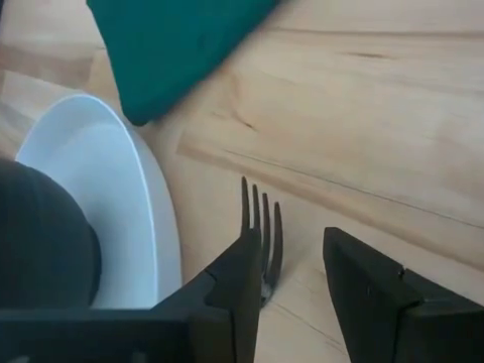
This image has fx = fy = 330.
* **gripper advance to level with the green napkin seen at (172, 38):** 10.8 cm
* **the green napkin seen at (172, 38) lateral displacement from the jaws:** 6.2 cm to the left
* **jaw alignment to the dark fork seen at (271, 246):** 0.6 cm to the left and 2.0 cm down
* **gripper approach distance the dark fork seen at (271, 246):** 2.8 cm
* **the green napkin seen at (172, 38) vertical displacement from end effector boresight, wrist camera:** 6.8 cm up
